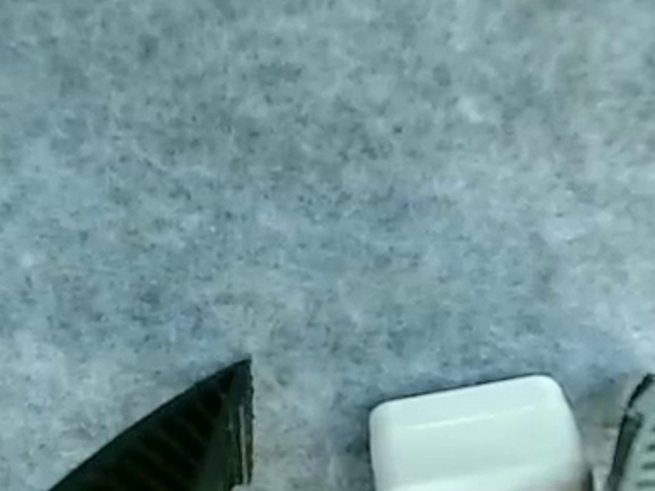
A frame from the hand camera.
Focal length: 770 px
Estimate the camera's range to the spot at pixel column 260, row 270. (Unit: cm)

11.1 cm

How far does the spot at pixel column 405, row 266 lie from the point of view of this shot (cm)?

11.1 cm

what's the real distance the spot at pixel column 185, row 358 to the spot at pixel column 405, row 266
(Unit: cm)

3.7 cm

